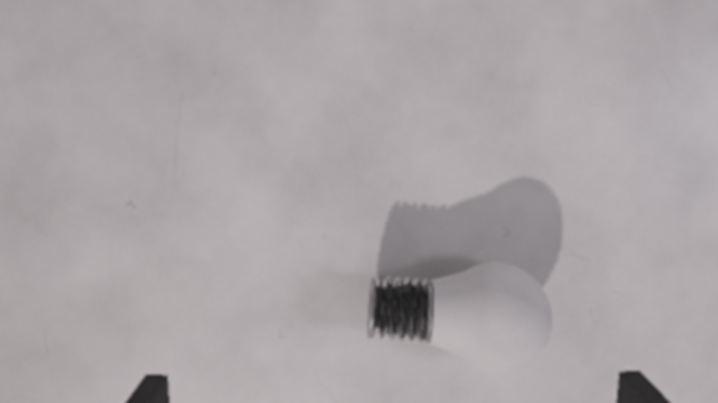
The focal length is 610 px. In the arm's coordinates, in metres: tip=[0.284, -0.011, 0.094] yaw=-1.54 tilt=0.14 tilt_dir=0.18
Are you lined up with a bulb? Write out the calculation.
Bulb: at (469, 315)
Spot straight below the gripper: (380, 259)
Error right in the picture ~ 0.035 m
Error up in the picture ~ -0.013 m
Picture right, in the arm's axes = (cos(yaw), sin(yaw)) = (cos(-1.54), sin(-1.54)) = (0.031, -1.000)
Picture up, in the arm's axes = (-sin(yaw), cos(yaw)) = (1.000, 0.031)
Move = error right * picture right + error up * picture up = 0.035 * (0.031, -1.000) + (-0.013) * (1.000, 0.031) = (-0.012, -0.035) m
Target = tip + move = (0.284, -0.011) + (-0.012, -0.035) = (0.272, -0.046) m
Length of the move = sqrt((-0.012)**2 + (-0.035)**2) = 0.037 m
Lined up (within 0.02 m)? 0.037 >= 0.02, so no
